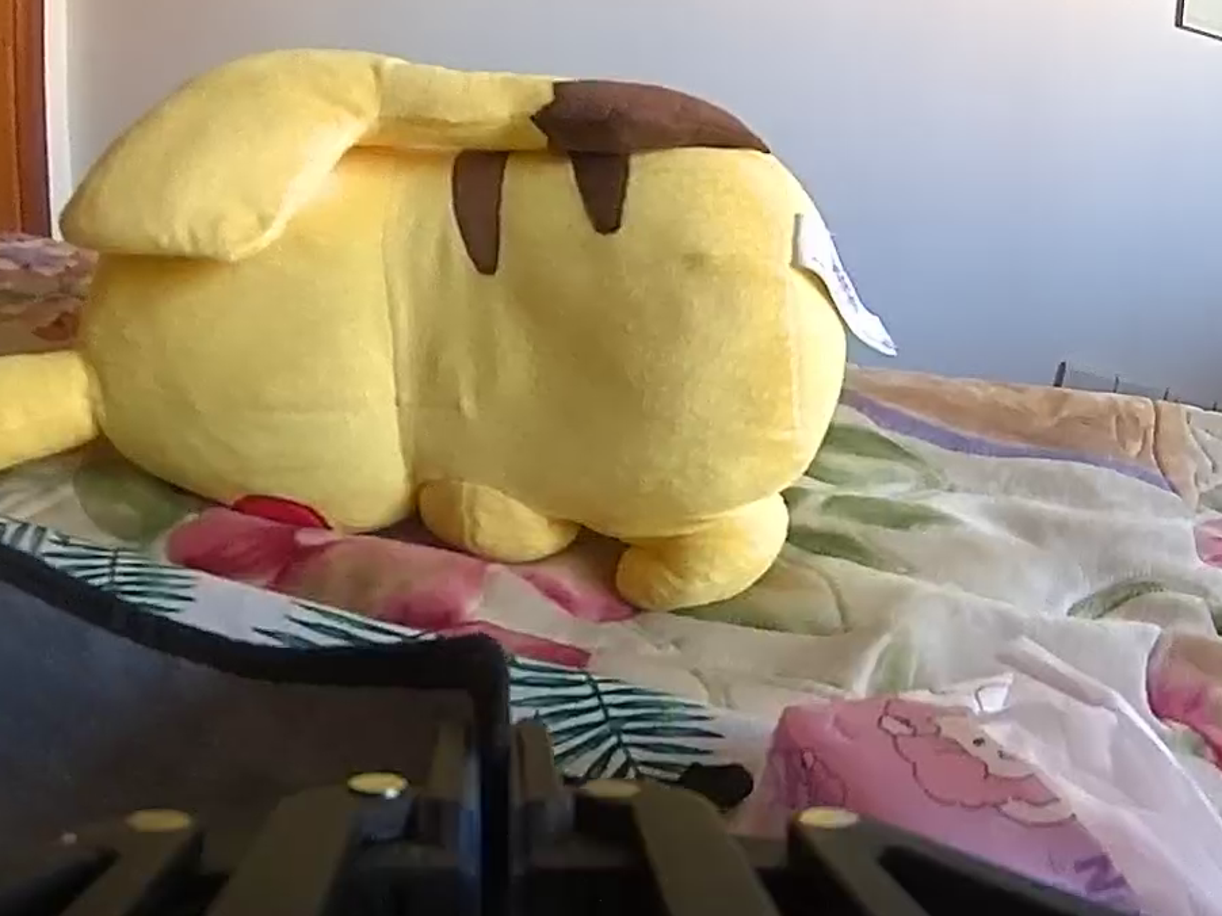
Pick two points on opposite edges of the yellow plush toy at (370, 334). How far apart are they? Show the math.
Real span ≈ 21.2 cm
Endpoints: (338, 528), (416, 66)
Span in pixels = √((416 - 338)² + (528 - 66)²) = 469 px
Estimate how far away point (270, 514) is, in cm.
44.6
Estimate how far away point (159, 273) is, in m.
0.427
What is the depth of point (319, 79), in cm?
42.1
